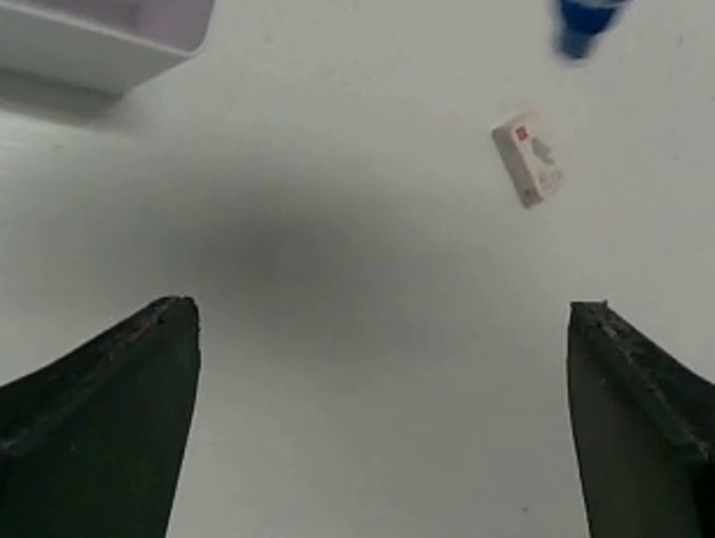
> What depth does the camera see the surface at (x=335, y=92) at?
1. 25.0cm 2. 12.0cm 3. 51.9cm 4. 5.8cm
3.
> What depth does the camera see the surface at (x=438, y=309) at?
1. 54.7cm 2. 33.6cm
1.
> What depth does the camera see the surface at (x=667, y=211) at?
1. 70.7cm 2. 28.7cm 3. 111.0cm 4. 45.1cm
1.
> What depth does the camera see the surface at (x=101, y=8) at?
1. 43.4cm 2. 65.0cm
1.
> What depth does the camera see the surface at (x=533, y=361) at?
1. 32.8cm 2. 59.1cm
2.
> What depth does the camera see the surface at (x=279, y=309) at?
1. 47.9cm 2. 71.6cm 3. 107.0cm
1.
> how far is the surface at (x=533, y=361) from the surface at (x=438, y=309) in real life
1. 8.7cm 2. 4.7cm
1.
